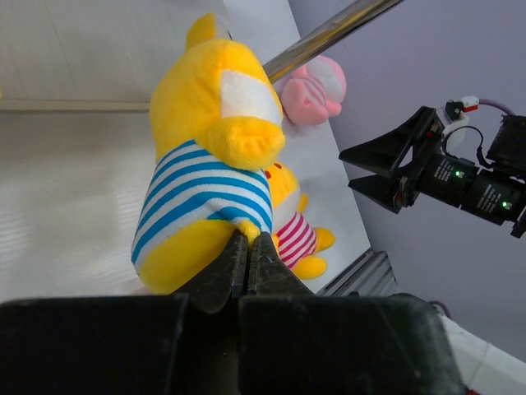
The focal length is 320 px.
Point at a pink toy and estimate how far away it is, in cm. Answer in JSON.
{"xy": [313, 92], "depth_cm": 56.6}
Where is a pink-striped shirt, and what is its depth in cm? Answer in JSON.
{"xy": [297, 236], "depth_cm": 40.9}
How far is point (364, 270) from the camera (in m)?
0.67
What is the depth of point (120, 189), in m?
0.32
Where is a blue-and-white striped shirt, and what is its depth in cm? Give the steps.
Location: (194, 187)
Endpoints: (141, 211), (264, 175)
Size in pixels = √((264 - 141)² + (211 - 175)²) = 128 px
Physical size ≈ 6.3 cm
Depth = focal length × physical size / size in pixels = 320 × 6.3 / 128 = 15.8 cm
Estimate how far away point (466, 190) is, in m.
0.38
